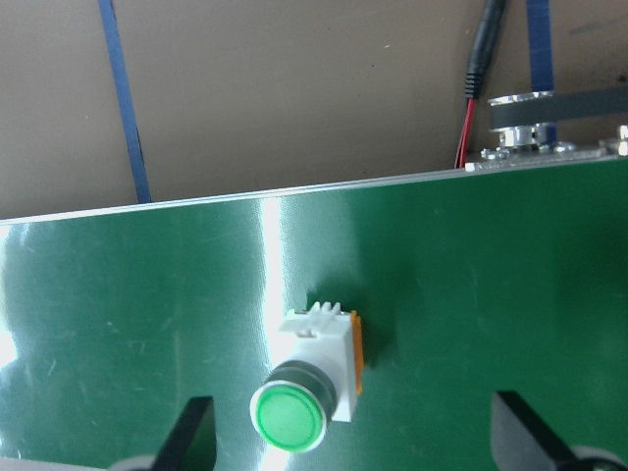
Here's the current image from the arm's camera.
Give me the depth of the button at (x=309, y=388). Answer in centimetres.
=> Looks like 17.2 cm.
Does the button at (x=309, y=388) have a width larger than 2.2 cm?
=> yes
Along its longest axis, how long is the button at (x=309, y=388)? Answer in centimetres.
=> Looks like 6.1 cm.
